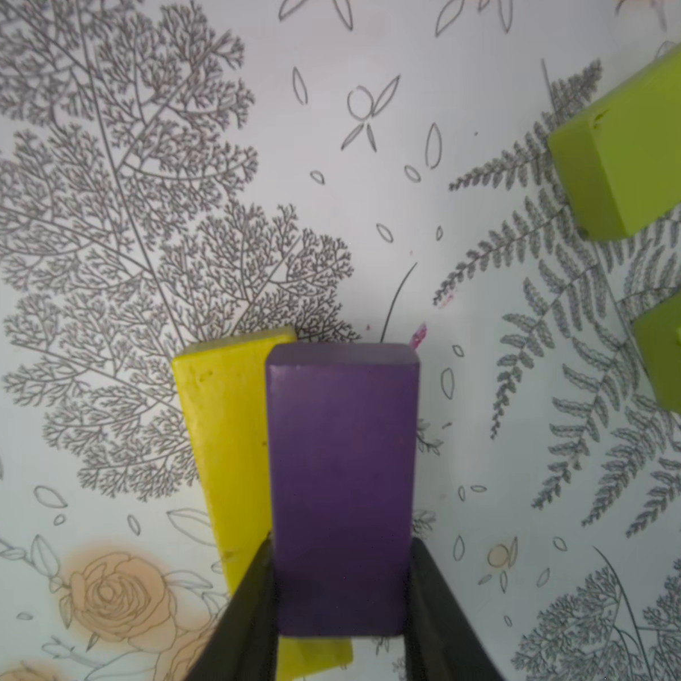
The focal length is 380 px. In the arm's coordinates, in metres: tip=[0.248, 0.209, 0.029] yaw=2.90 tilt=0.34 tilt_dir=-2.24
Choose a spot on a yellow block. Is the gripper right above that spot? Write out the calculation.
Yellow block: pixel (224, 424)
Going straight down, the gripper lands at: (337, 561)
Offset right in the picture ≈ -0.027 m
Offset up in the picture ≈ 0.034 m
Picture right, in the arm's axes = (cos(yaw), sin(yaw)) = (cos(2.90), sin(2.90)) = (-0.971, 0.239)
Picture up, in the arm's axes = (-sin(yaw), cos(yaw)) = (-0.239, -0.971)
Move = offset right · picture right + offset up · picture up = -0.027 · (-0.971, 0.239) + 0.034 · (-0.239, -0.971) = (0.018, -0.039) m
Target = tip + move = (0.248, 0.209) + (0.018, -0.039) = (0.266, 0.170) m
Distance to move = √(0.018² + (-0.039)²) = 0.043 m
Lined up (within 0.02 m)? 0.043 ≥ 0.02, so no
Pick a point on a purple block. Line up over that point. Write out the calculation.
Purple block: pixel (343, 489)
Going straight down, the gripper lands at: (337, 561)
Offset right in the picture ≈ -0.001 m
Offset up in the picture ≈ 0.025 m
Picture right, in the arm's axes = (cos(yaw), sin(yaw)) = (cos(2.90), sin(2.90)) = (-0.971, 0.239)
Picture up, in the arm's axes = (-sin(yaw), cos(yaw)) = (-0.239, -0.971)
Move = offset right · picture right + offset up · picture up = -0.001 · (-0.971, 0.239) + 0.025 · (-0.239, -0.971) = (-0.005, -0.025) m
Target = tip + move = (0.248, 0.209) + (-0.005, -0.025) = (0.243, 0.184) m
Distance to move = √((-0.005)² + (-0.025)²) = 0.025 m
Lined up to begin with (within 0.02 m)? 0.025 ≥ 0.02, so no
